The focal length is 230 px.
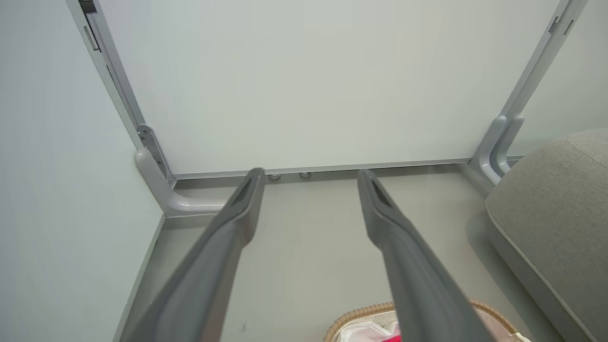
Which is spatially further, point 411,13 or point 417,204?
point 417,204

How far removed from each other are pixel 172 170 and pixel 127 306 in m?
0.335

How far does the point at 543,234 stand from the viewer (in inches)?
15.79

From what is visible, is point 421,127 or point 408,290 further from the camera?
point 421,127

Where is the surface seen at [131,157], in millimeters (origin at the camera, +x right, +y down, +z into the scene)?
(-317, -10, 418)

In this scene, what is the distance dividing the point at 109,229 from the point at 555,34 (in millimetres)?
1031

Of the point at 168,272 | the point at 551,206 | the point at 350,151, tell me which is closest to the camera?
the point at 551,206

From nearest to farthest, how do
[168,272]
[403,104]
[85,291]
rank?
[85,291], [168,272], [403,104]

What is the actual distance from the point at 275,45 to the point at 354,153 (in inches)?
14.01

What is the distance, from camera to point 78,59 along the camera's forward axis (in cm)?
30.3

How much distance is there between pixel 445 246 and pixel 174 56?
0.758 meters

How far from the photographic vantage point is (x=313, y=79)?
1.701 feet

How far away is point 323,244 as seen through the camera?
22.68 inches

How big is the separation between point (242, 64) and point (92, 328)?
50.0cm

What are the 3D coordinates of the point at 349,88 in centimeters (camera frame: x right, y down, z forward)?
(10.7, -17.8, 54.3)

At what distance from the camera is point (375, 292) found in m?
0.489

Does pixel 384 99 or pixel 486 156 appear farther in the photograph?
pixel 486 156

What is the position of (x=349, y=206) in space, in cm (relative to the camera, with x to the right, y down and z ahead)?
(13.3, 12.6, 67.4)

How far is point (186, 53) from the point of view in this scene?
0.449 m

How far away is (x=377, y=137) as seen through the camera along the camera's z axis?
64.5cm

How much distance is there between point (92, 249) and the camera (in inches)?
12.41

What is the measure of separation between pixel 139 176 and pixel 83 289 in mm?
208

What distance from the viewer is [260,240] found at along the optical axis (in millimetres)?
580
